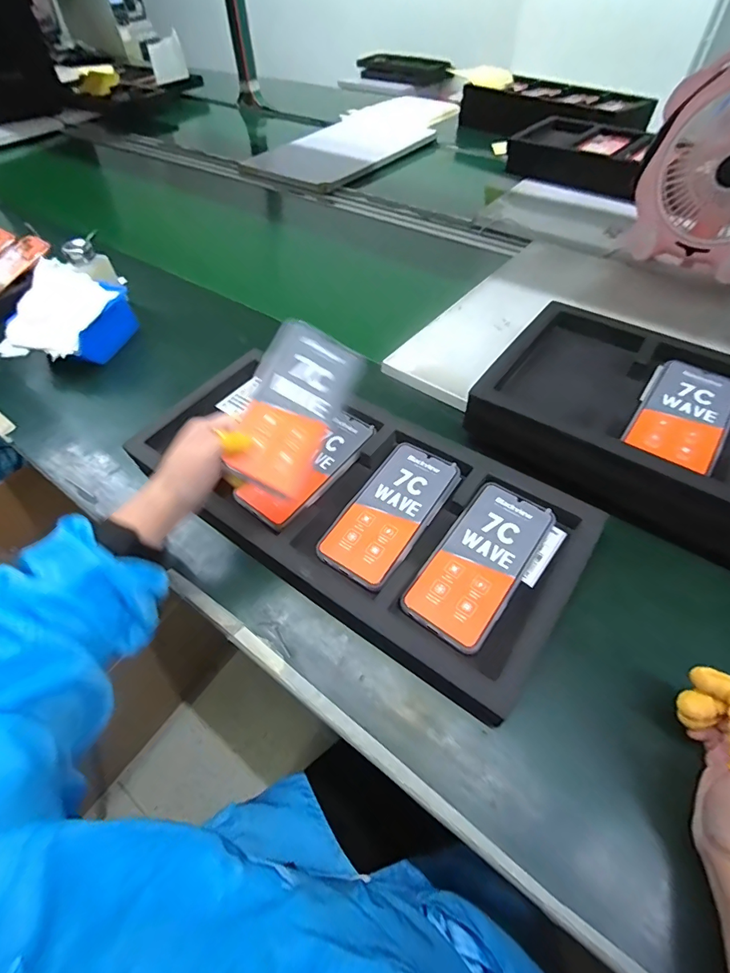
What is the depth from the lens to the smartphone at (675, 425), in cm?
44.0
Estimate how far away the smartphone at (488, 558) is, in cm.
41.0
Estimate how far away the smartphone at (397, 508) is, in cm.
45.3
